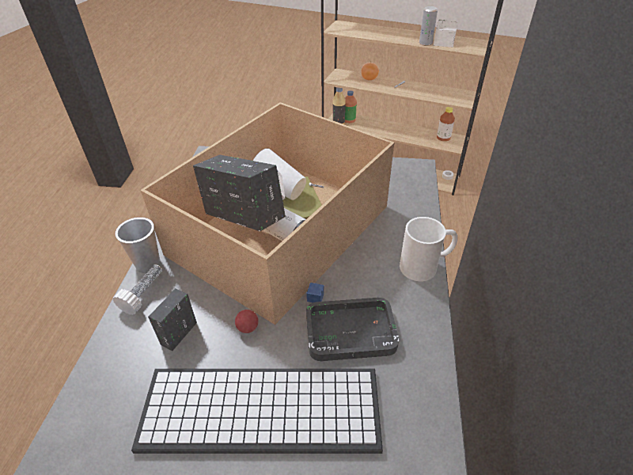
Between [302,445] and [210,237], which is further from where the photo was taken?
[210,237]

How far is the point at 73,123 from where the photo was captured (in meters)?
2.06

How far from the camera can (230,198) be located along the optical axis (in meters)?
0.80

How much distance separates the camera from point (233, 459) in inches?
25.86

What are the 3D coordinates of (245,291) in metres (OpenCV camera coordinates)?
(-0.126, 0.096, 0.816)

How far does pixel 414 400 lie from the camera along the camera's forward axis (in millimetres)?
716

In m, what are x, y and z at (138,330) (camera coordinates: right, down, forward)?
(-0.317, 0.165, 0.818)

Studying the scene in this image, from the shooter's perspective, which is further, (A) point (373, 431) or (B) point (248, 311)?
(B) point (248, 311)

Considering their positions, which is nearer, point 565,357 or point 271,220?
point 565,357

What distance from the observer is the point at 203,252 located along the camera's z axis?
82.6 cm

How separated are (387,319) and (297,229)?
0.771 ft

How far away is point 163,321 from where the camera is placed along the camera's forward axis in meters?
0.73

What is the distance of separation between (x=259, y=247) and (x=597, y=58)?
26.02 inches

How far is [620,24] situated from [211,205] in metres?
0.68

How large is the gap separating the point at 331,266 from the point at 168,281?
0.32 metres

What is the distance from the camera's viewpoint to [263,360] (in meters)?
0.77

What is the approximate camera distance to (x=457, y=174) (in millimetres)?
2134
